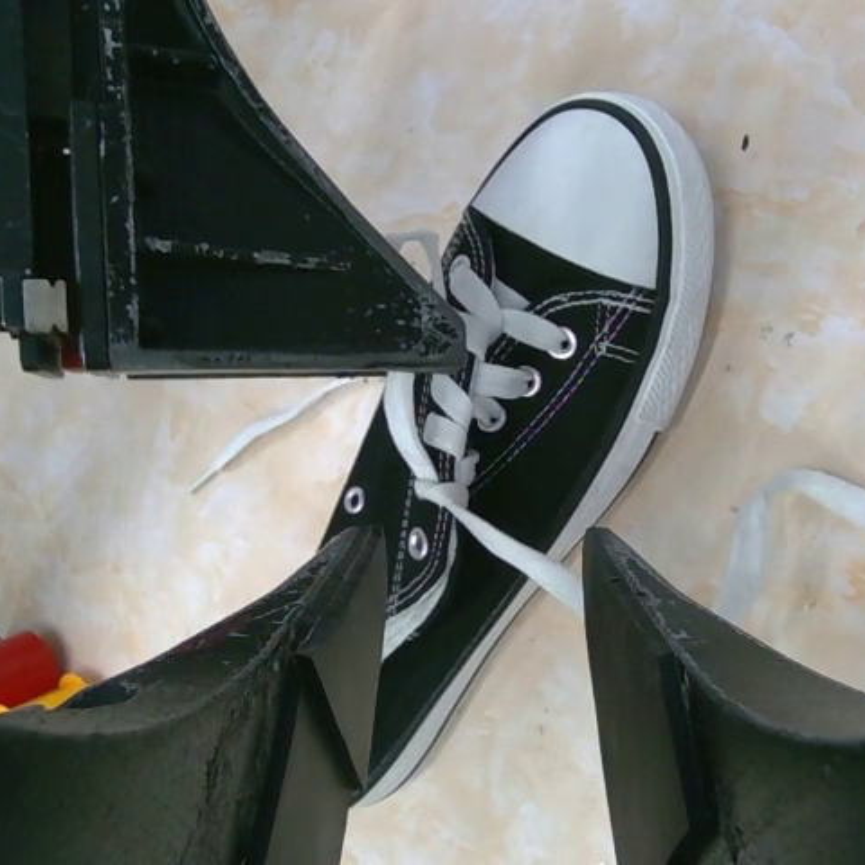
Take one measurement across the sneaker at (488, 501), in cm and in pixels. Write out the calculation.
True size ≈ 23.3 cm
Opposite edges: (368, 800), (649, 103)
Size in the image = √((649 - 368)² + (800 - 103)²) = 752 px
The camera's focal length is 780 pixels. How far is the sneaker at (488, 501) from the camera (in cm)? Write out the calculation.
Depth = focal length · true size / size in the image = 780 · 23.3 / 752 = 24.2 cm
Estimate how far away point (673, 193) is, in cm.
22.4
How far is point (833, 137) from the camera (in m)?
0.238
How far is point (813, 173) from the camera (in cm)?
23.9
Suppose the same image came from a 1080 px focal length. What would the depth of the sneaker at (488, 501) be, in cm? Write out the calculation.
Depth = focal length · true size / size in the image = 1080 · 23.3 / 752 = 33.5 cm
